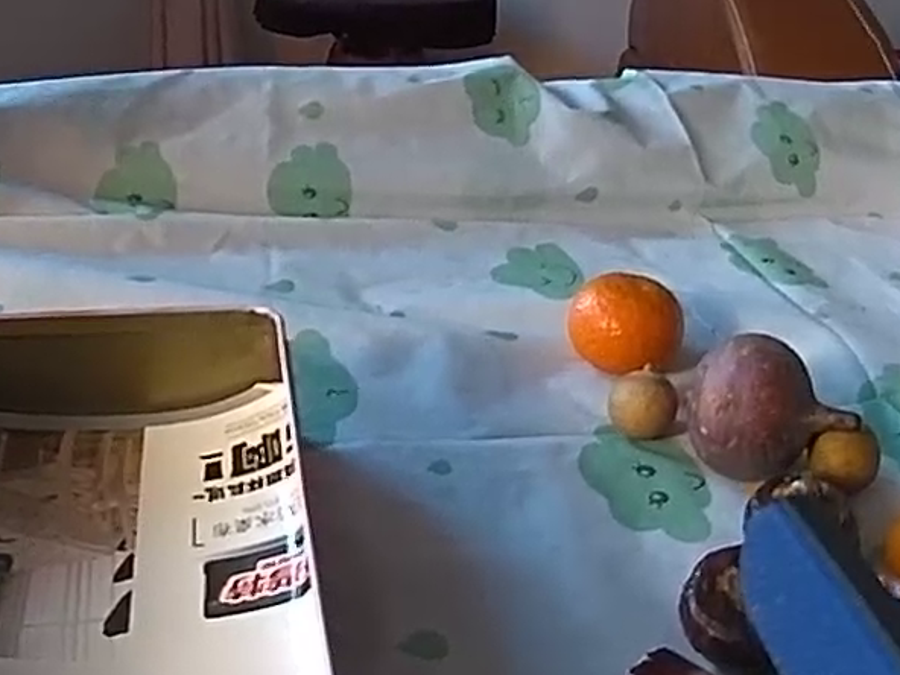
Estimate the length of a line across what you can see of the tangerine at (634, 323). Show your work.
Physical size ≈ 4.5 cm
Opposite edges: (567, 323), (683, 323)
Size in pixels = 683 - 567 = 116 px
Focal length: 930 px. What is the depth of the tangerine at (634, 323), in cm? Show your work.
Depth = focal length × physical size / size in pixels = 930 × 4.5 / 116 = 36.1 cm
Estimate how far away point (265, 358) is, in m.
0.310
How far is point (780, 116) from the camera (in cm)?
52.3
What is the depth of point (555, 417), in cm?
32.6
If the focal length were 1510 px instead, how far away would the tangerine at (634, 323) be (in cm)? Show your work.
Depth = focal length × physical size / size in pixels = 1510 × 4.5 / 116 = 58.6 cm
